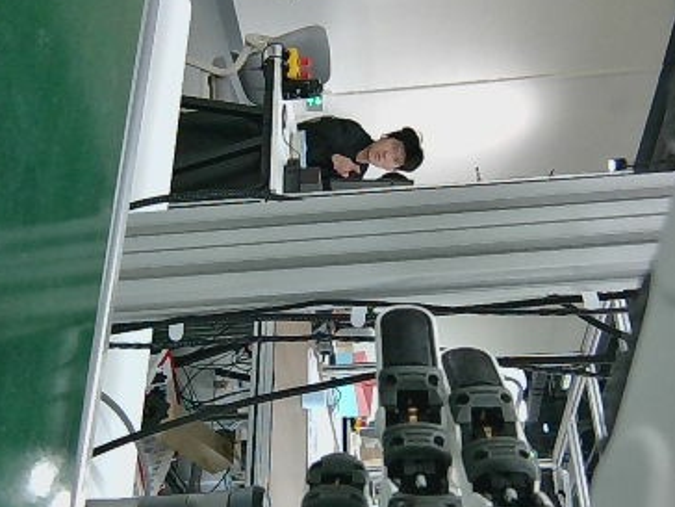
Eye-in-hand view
From where this photo was taken, how far away is point (449,277), in cm? Answer in JSON. -> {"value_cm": 46.4}
Measure point (449,277) to point (106,62), straight line. I need it in cm. Answer in JSON. -> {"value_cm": 21.2}
Estimate how far from the lens point (523,285) is. I need it in cm. Answer in JSON. -> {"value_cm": 46.2}
Give me the range from the camera to point (106,62). I need it in cm. Answer in JSON. -> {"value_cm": 34.6}
